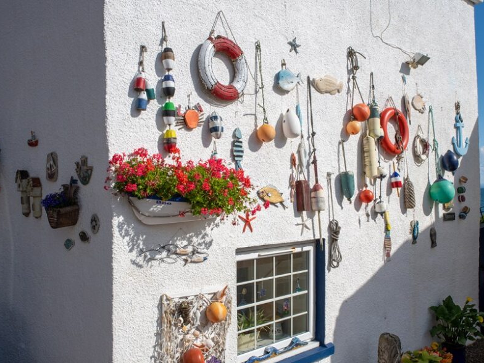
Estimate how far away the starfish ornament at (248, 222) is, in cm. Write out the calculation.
Edge pixels: (245, 212), (245, 231)
True size ~ 17.3 cm
Size in the image = 231 - 212 = 19 px
Focal length ~ 450 px
Distance from the camera = focal length * true size / size in the image = 450 * 17.3 / 19 = 409.7 cm
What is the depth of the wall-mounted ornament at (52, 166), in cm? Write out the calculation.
Edge pixels: (52, 151), (52, 181)
True size ~ 27.5 cm
Size in the image = 181 - 151 = 30 px
Distance from the camera = focal length * true size / size in the image = 450 * 27.5 / 30 = 412.5 cm
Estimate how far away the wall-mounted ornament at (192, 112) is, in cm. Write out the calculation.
Edge pixels: (190, 93), (190, 130)
True size ~ 31.6 cm
Size in the image = 130 - 93 = 37 px
Distance from the camera = focal length * true size / size in the image = 450 * 31.6 / 37 = 384.3 cm
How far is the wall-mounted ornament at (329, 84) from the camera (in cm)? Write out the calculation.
Edge pixels: (311, 84), (343, 86)
True size ~ 36.7 cm
Size in the image = sqrt((343 - 311)**2 + (86 - 84)**2) = 32 px
Distance from the camera = focal length * true size / size in the image = 450 * 36.7 / 32 = 516.1 cm
